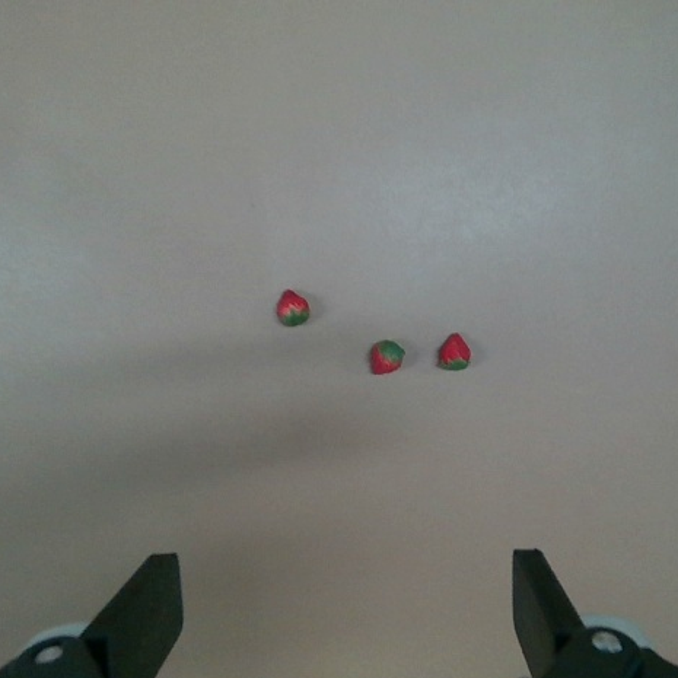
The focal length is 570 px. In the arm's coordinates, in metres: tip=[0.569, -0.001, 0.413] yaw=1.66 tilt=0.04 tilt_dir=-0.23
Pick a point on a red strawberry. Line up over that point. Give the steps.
Red strawberry: at (455, 356)
Spot straight below the gripper: (375, 349)
Offset right in the picture ≈ 0.080 m
Offset up in the picture ≈ -0.005 m
Picture right, in the arm's axes = (cos(yaw), sin(yaw)) = (cos(1.66), sin(1.66)) = (-0.089, 0.996)
Picture up, in the arm's axes = (-sin(yaw), cos(yaw)) = (-0.996, -0.089)
Move = offset right · picture right + offset up · picture up = 0.080 · (-0.089, 0.996) + (-0.005) · (-0.996, -0.089) = (-0.002, 0.080) m
New position = tip + move = (0.569, -0.001) + (-0.002, 0.080) = (0.567, 0.079) m
Distance to move = √((-0.002)² + 0.080²) = 0.080 m
Lined up to begin with (within 0.02 m)? 0.080 ≥ 0.02, so no
